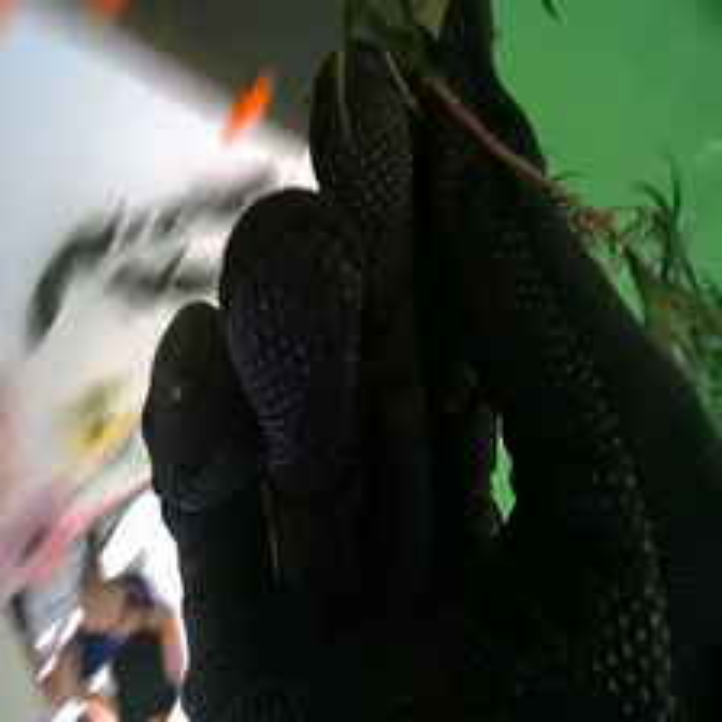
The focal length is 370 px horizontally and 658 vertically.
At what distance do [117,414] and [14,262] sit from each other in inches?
5.73

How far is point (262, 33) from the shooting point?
0.580ft

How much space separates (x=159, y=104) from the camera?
0.156 m

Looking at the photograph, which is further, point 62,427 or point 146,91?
point 62,427

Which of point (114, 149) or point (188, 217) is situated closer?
point (114, 149)

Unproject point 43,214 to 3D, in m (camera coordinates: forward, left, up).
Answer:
(0.146, 0.130, 0.033)

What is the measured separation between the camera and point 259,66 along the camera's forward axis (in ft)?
0.613

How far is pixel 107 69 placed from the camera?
132mm

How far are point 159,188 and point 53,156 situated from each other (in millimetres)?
49

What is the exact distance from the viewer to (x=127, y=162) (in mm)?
160

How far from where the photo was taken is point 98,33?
0.124m

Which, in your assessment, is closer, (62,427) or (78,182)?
(78,182)

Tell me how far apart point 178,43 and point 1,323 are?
0.108 m

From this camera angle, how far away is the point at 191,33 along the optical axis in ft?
0.488

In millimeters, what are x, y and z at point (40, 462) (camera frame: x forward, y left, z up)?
(242, 217, -39)

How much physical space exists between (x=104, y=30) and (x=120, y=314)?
11.9 cm

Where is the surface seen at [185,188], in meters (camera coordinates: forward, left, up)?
(0.197, 0.097, 0.052)

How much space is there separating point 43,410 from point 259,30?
0.595 ft

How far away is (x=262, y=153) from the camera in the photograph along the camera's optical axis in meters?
0.231

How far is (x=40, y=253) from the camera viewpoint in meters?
0.155

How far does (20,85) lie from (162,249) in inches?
3.77
